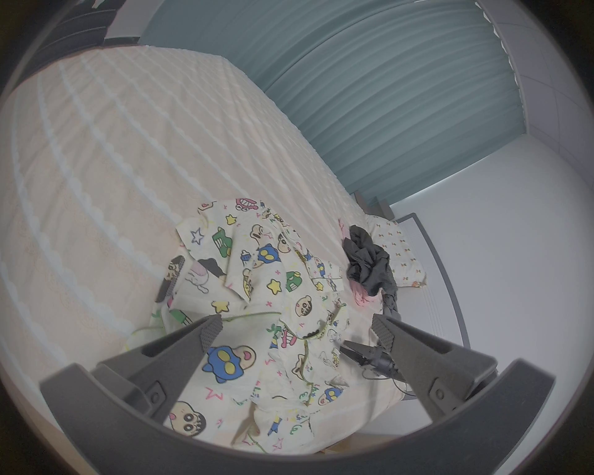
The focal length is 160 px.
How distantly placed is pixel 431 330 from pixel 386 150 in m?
1.474

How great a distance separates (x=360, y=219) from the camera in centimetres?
113.8

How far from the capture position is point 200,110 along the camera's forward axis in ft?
1.022

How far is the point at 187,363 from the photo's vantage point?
5.6cm

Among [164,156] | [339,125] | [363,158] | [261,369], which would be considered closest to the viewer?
[261,369]

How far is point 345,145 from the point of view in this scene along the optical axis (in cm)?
127.2

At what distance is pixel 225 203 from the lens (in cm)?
26.9

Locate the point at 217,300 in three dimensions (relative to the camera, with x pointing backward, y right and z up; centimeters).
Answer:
(-17.9, -9.9, -7.9)

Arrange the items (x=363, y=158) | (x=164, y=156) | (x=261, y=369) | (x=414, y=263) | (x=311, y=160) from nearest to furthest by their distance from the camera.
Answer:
(x=261, y=369) < (x=164, y=156) < (x=311, y=160) < (x=414, y=263) < (x=363, y=158)

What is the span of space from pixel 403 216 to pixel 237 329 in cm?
175.5

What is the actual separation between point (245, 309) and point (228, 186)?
236mm

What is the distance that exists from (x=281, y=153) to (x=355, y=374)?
791 millimetres

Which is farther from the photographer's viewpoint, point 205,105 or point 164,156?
point 205,105

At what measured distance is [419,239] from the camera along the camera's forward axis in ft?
3.849

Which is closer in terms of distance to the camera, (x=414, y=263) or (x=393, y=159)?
(x=414, y=263)

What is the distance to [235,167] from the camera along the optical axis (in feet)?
1.122

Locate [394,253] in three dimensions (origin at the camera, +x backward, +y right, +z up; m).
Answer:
(-1.069, 0.728, -0.122)

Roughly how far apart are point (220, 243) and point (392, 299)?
0.976 meters

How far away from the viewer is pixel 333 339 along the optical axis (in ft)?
1.167

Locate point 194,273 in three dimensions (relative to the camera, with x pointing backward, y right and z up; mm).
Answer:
(-181, -130, -46)

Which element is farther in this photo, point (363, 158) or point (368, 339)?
point (363, 158)

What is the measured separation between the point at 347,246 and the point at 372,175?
120.7 cm

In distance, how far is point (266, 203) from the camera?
0.379 m
